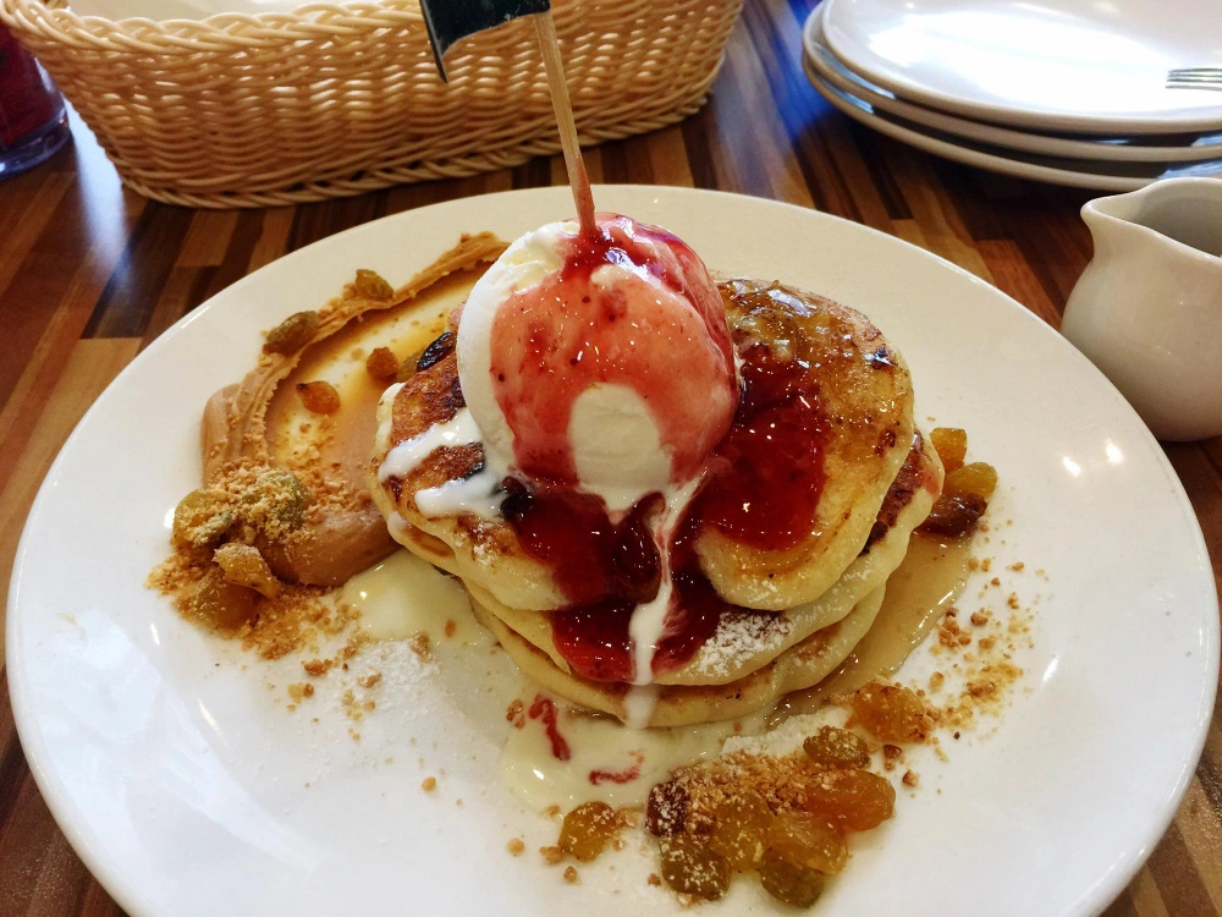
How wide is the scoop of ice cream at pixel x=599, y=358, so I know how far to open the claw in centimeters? 5.5 cm
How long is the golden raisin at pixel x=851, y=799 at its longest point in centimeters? 1.7 cm
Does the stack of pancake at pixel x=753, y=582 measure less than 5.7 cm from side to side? no
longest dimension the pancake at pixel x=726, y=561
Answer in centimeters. 11.0 cm
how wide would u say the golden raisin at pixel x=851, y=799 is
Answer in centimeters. 1.1 cm
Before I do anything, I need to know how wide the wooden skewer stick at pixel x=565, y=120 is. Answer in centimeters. 0.3 cm
